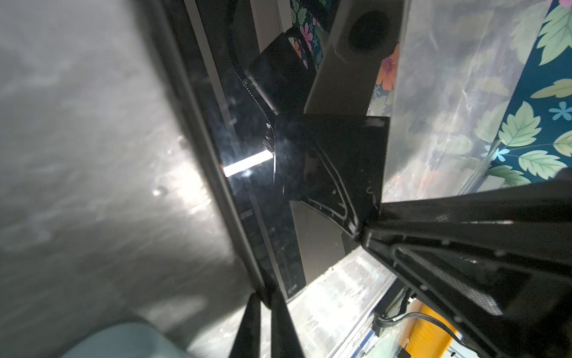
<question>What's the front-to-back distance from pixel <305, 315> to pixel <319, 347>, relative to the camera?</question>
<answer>46 mm</answer>
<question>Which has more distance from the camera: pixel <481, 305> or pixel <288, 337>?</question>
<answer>pixel <481, 305></answer>
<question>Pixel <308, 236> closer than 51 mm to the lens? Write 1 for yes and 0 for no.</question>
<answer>0</answer>
